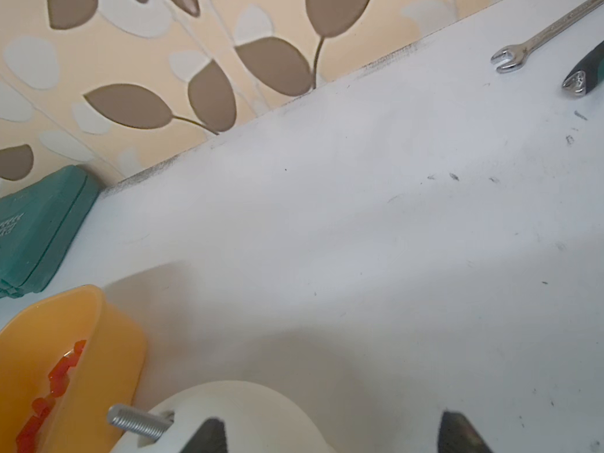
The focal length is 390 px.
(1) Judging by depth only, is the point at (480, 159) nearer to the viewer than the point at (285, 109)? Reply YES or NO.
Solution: YES.
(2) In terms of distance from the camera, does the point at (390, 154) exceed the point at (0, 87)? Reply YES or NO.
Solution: NO.
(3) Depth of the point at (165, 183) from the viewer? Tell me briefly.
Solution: Somewhere near 57.4 centimetres.
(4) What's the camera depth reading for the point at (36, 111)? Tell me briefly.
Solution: 58.7 centimetres or so.
